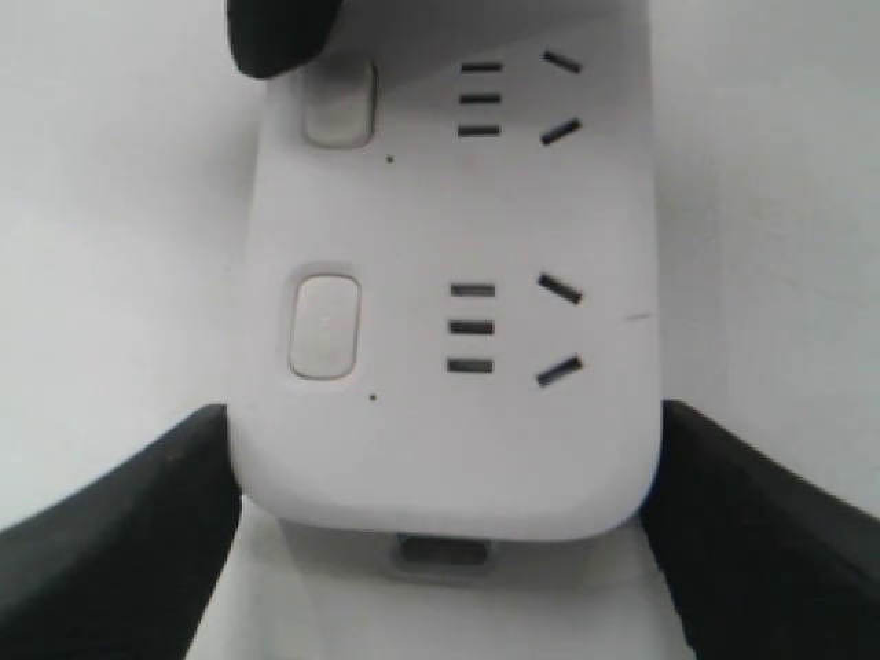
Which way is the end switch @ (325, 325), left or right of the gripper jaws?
left
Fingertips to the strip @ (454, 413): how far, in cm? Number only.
2
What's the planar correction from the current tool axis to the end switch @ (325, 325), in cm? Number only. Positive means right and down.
-2, -3
